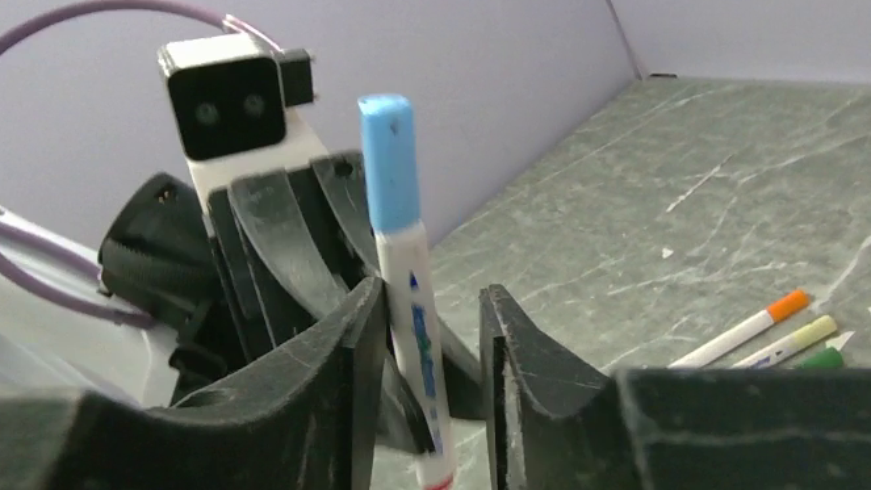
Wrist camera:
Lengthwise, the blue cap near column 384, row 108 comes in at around 32 mm.
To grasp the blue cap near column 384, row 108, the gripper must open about 12 mm.
